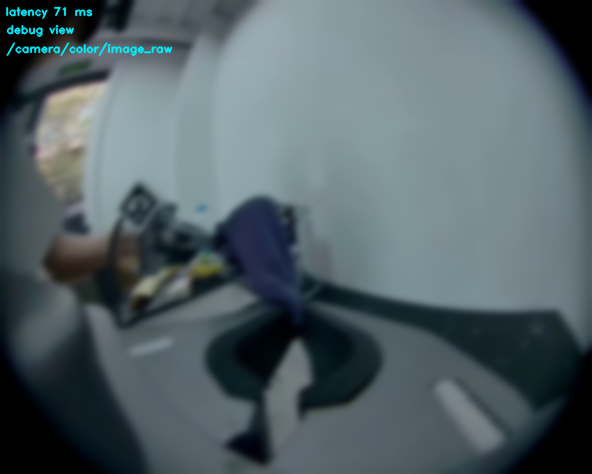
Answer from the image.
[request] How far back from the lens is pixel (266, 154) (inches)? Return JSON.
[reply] {"answer_in": 14.2}
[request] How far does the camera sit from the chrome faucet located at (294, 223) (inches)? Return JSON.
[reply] {"answer_in": 9.0}
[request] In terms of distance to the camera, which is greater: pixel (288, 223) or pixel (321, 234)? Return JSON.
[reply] {"answer": "pixel (321, 234)"}
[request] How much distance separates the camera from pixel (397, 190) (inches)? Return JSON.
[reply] {"answer_in": 7.3}
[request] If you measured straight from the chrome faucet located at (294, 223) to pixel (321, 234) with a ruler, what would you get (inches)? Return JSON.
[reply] {"answer_in": 3.5}
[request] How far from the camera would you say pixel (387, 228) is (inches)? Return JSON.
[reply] {"answer_in": 8.1}
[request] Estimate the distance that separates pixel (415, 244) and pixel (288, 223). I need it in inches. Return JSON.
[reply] {"answer_in": 8.2}
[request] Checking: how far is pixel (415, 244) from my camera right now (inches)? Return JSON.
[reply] {"answer_in": 7.0}
